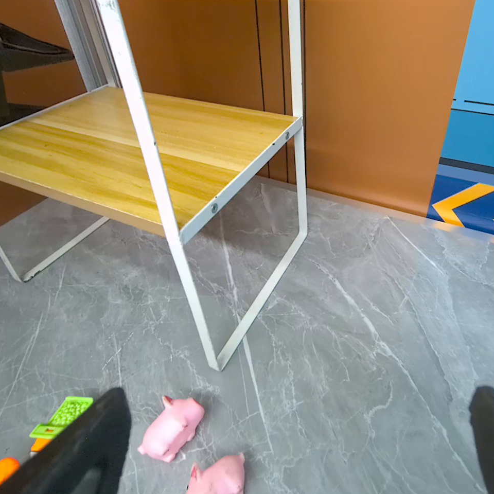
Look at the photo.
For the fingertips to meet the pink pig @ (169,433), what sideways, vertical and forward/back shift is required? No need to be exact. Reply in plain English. 10 centimeters left, 18 centimeters down and 10 centimeters forward, relative to the hand.
